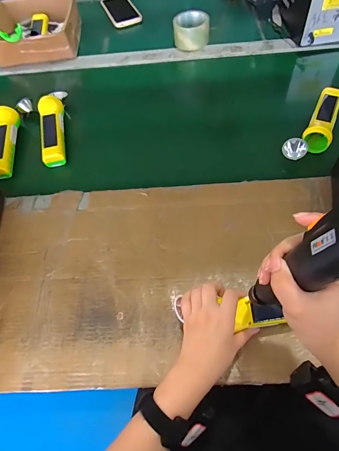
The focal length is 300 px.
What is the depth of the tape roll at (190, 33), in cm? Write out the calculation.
Edges: (191, 9), (190, 51)
True size: about 10.8 cm
Size in the image = sqrt((191 - 190)^2 + (51 - 9)^2) = 42 px
Distance = focal length * true size / size in the image = 300 * 10.8 / 42 = 77.1 cm
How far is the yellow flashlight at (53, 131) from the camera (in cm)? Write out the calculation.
Edges: (50, 94), (53, 167)
True size: about 15.5 cm
Size in the image = sqrt((53 - 50)^2 + (167 - 94)^2) = 73 px
Distance = focal length * true size / size in the image = 300 * 15.5 / 73 = 63.7 cm
